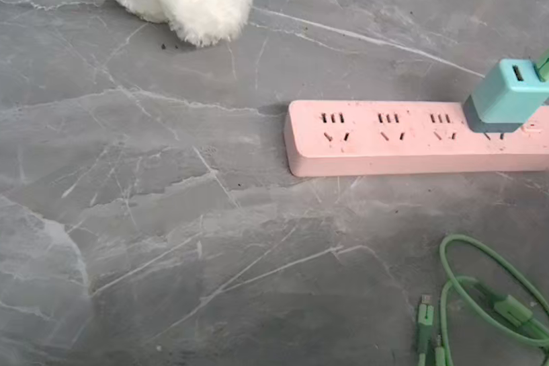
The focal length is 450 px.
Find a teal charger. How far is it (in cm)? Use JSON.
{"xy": [509, 93], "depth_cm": 30.1}
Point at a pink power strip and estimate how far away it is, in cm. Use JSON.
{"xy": [348, 138], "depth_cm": 30.8}
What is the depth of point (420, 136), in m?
0.324
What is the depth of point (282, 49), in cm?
36.4
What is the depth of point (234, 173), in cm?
30.8
